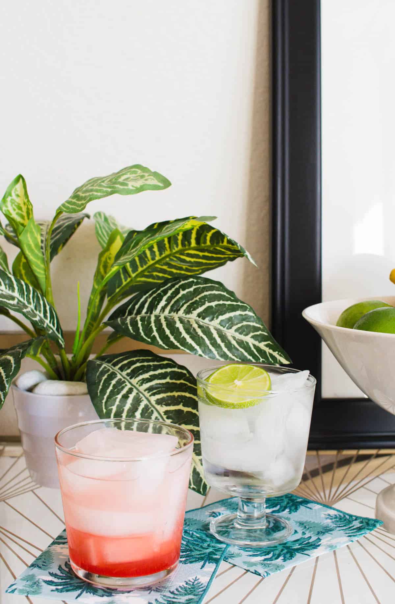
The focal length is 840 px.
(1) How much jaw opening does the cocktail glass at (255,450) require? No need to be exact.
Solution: 7 cm.
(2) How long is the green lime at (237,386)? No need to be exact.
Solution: 5 cm.
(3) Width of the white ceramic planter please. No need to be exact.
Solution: 7 cm.
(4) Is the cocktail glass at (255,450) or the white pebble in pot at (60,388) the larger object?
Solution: The cocktail glass.
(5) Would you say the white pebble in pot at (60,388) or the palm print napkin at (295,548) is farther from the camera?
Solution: The white pebble in pot.
